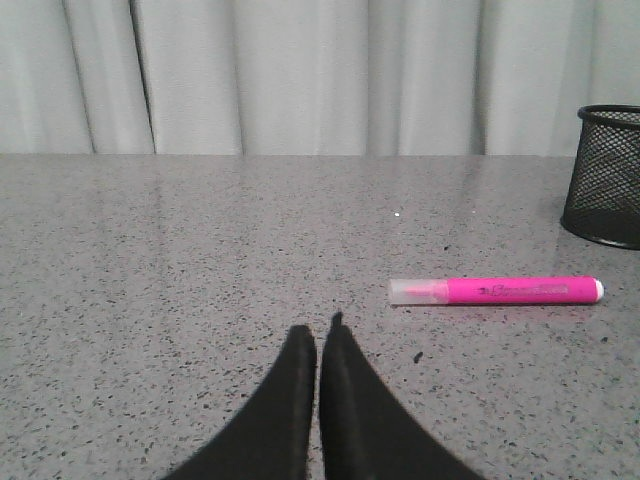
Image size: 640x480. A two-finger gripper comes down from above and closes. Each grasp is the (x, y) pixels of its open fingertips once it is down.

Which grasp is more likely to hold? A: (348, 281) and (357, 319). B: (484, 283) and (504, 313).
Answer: B

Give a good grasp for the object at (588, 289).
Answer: [[476, 275], [506, 325]]

